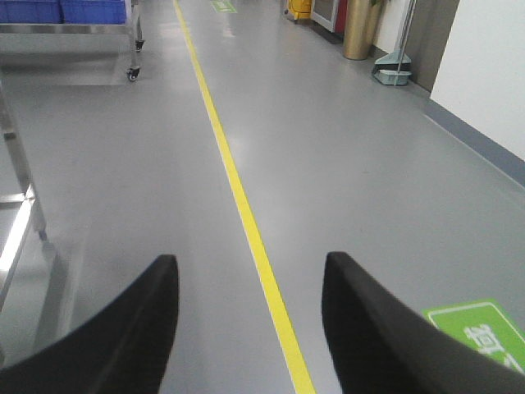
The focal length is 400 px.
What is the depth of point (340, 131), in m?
2.498
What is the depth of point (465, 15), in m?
2.382
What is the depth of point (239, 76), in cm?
321.6
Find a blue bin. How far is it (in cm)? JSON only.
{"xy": [93, 14], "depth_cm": 279.9}
